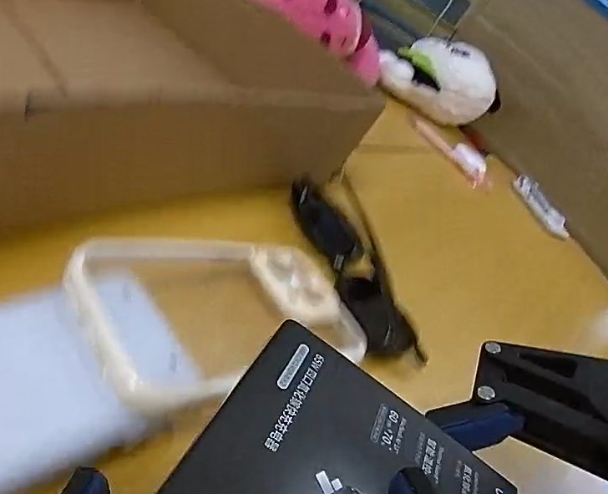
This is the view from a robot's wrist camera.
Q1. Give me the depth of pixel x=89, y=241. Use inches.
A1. The camera is 9.4 in from pixel x=89, y=241.

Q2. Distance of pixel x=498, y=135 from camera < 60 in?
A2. Yes.

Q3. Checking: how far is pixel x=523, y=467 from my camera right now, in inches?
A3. The camera is 11.4 in from pixel x=523, y=467.

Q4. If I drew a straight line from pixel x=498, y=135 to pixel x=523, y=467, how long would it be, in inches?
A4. ~27.0 in

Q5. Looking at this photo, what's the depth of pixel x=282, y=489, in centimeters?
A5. Looks like 10.6 cm.

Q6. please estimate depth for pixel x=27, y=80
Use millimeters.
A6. The depth is 305 mm.

